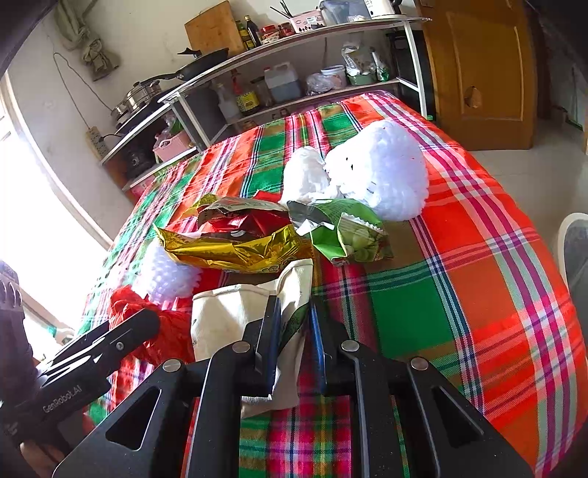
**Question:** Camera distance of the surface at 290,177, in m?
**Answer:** 0.201 metres.

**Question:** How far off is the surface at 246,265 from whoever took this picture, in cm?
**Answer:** 14.6 centimetres.

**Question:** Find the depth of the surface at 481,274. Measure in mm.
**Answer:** 107 millimetres.

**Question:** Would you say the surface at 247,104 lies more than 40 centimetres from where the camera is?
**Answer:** Yes.

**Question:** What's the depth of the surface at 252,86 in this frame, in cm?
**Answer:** 98.8 centimetres.

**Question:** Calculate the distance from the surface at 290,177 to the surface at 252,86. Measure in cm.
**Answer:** 114.4 centimetres.

